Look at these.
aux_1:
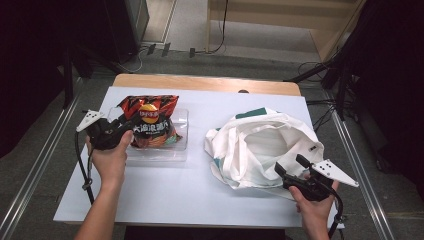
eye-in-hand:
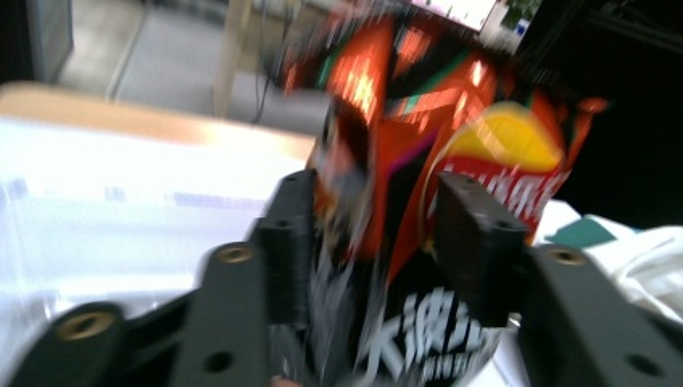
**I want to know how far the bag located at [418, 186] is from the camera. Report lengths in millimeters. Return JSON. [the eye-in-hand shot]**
{"answer_mm": 105}

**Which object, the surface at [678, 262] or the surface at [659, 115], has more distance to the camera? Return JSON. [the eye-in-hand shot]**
{"answer": "surface at [659, 115]"}

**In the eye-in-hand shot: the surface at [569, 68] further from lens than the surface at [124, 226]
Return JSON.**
{"answer": true}

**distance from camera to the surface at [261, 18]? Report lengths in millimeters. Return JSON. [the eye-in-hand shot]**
{"answer_mm": 1324}

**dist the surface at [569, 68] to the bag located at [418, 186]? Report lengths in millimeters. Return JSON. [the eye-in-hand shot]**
{"answer_mm": 1571}

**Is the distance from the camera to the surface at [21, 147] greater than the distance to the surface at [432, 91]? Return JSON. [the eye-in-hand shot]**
{"answer": true}

